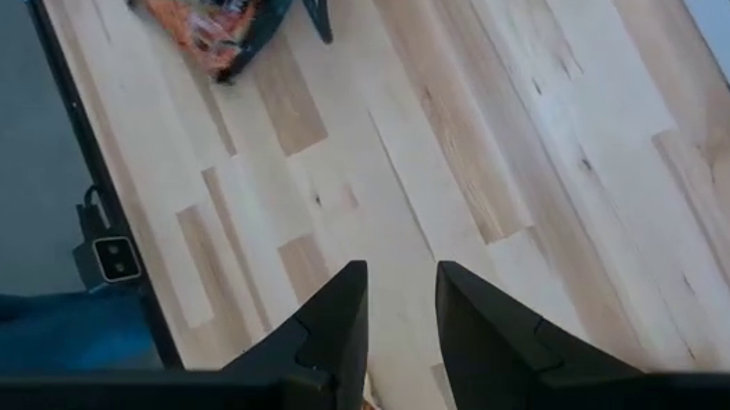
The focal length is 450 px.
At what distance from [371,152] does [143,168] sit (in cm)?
23.4

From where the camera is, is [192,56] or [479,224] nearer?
[479,224]

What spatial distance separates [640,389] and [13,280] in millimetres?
1787

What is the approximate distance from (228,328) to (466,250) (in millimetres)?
237

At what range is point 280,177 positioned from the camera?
423 millimetres

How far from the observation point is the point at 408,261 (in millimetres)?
400

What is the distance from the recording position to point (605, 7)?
36.8 cm

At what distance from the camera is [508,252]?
0.383 m

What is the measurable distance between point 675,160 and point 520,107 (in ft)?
0.417

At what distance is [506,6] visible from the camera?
1.261 ft

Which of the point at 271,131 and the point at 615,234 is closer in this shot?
the point at 615,234

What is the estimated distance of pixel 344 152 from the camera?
412mm

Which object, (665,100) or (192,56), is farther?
(192,56)

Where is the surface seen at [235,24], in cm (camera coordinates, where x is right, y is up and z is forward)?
(-11.8, 16.5, 40.7)

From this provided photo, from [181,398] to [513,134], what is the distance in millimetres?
384

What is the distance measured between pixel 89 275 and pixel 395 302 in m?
0.276

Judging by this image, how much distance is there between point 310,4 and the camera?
0.413 m

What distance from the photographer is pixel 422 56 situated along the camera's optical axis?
0.399 meters

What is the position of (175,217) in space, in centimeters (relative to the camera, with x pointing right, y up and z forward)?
(-18.8, -1.2, 44.2)

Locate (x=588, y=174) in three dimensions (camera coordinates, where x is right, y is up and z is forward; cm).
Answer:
(18.5, 2.5, 37.0)

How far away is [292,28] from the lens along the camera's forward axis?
0.423 m
